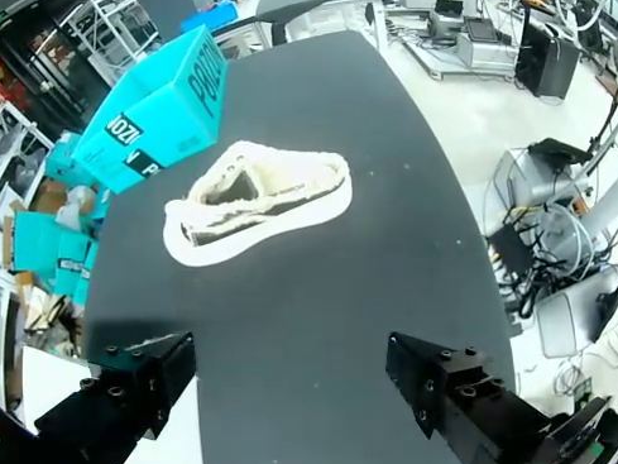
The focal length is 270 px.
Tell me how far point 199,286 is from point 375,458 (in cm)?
30.9

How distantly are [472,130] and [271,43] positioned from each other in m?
1.20

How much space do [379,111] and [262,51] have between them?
47.3 centimetres

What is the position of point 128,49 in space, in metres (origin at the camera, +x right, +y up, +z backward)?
(-2.297, 2.463, -2.284)

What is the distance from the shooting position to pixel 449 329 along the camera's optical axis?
24.4 centimetres

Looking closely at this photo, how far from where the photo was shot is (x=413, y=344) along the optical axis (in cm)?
8.7

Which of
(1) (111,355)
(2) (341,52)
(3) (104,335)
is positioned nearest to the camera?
(1) (111,355)

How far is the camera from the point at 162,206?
431mm

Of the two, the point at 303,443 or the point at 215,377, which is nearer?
the point at 303,443

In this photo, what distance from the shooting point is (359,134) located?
39.1 cm

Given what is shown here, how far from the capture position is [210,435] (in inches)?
9.41

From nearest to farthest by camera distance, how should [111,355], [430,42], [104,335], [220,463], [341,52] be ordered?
[111,355], [220,463], [104,335], [341,52], [430,42]

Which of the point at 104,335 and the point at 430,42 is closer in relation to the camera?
the point at 104,335

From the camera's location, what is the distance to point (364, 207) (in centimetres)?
33.2

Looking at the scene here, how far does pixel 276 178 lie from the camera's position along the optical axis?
1.109 feet

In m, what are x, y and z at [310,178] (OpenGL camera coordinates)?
(0.002, 0.068, -0.340)

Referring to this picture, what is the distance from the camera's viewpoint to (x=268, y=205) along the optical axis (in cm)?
26.7

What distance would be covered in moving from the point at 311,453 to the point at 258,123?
51.5cm

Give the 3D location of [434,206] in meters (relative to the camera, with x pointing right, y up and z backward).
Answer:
(0.158, 0.033, -0.310)

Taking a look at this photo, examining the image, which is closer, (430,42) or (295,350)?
(295,350)

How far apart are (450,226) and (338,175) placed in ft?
0.49

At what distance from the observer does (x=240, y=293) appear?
12.52 inches

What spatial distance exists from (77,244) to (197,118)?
1.21 m
